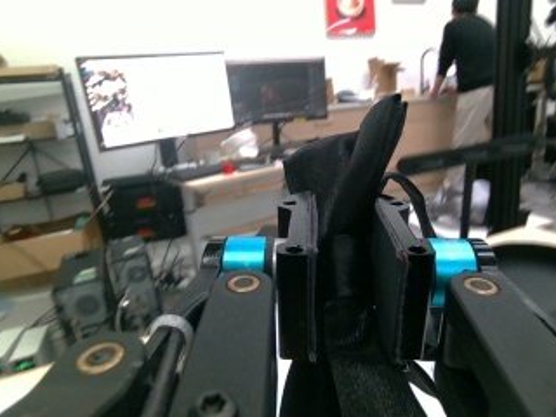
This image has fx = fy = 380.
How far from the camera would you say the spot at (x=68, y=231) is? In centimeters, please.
Maybe 235.0 centimeters.
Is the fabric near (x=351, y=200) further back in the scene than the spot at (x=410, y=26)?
Nope
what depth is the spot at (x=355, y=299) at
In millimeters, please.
Roughly 97 millimeters.
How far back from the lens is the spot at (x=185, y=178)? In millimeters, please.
Approximately 1528 millimeters.
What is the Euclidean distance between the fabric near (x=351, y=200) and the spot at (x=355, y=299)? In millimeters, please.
Best guess: 30 millimeters.
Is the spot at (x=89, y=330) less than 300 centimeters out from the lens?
Yep
